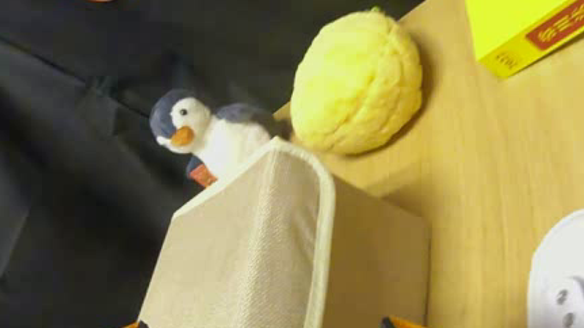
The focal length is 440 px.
camera range to the small penguin toy seen at (221, 138): 66 centimeters
the yellow ball seen at (359, 71) - width: 14 centimeters
Euclidean the yellow ball seen at (359, 71)–the storage box seen at (293, 260): 25 centimeters
farther target (the storage box seen at (293, 260), the yellow ball seen at (359, 71)): The yellow ball
